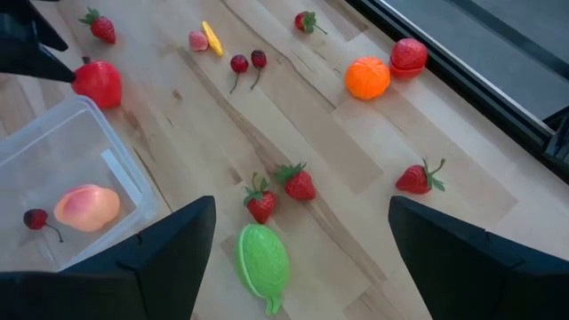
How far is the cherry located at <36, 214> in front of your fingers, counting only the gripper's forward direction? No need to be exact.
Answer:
It's 19 centimeters.
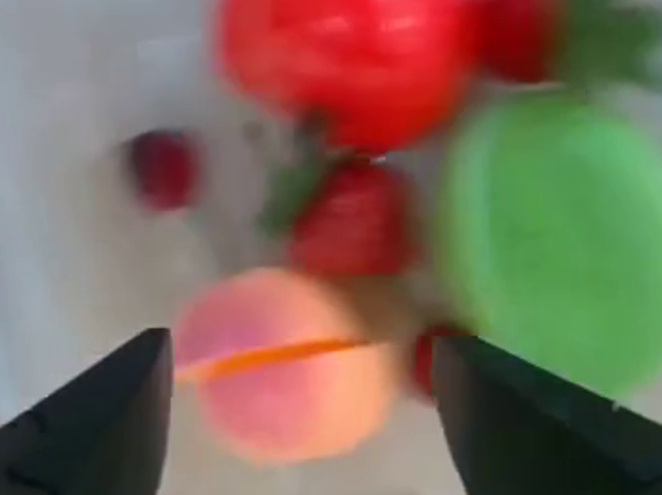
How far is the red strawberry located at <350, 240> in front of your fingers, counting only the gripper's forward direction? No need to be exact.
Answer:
It's 5 centimeters.
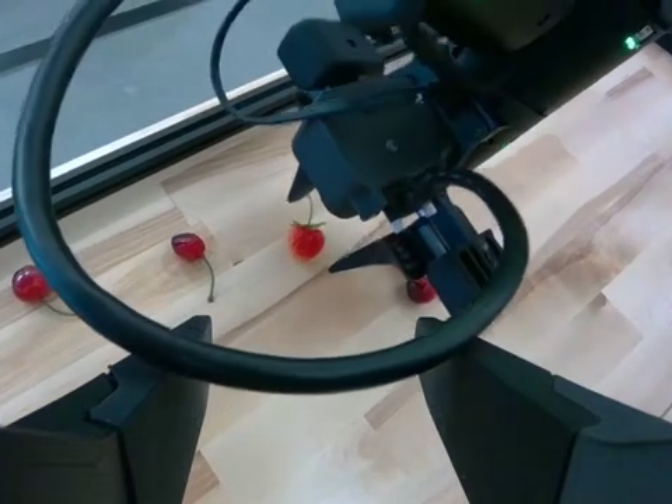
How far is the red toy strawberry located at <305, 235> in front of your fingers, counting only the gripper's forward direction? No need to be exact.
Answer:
It's 22 centimeters.
